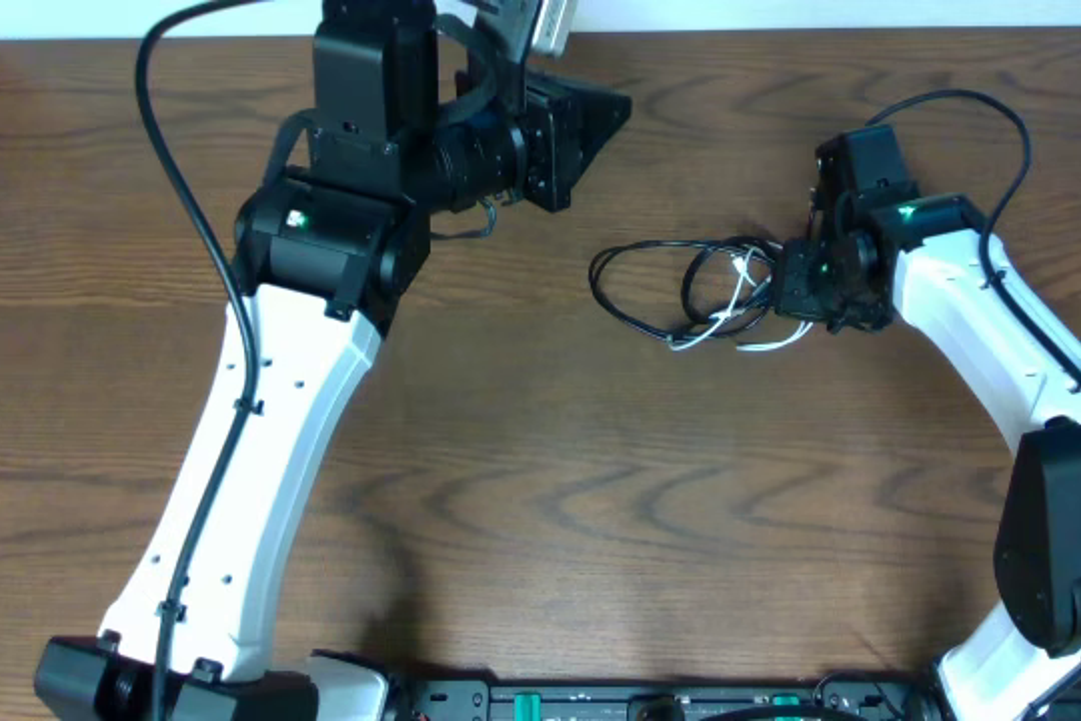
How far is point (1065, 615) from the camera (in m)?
0.460
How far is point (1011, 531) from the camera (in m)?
0.491
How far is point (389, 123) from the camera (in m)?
0.466
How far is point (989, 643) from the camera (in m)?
0.600
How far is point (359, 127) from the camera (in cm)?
46.3
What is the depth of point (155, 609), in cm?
39.8
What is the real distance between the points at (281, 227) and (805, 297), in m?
0.485
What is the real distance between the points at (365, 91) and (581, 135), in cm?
19.7
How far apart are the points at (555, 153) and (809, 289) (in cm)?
34.1
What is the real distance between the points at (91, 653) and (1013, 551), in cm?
45.7
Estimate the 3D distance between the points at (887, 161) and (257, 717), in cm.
55.5
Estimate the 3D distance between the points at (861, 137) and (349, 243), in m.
0.414
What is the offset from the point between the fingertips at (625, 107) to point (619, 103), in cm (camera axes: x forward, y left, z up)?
-1.4, 0.5, -0.1
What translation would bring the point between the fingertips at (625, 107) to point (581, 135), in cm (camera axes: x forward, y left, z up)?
-0.8, 3.0, -2.1
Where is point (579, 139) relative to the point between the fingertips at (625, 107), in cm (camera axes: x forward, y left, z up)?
-0.7, 3.1, -2.3
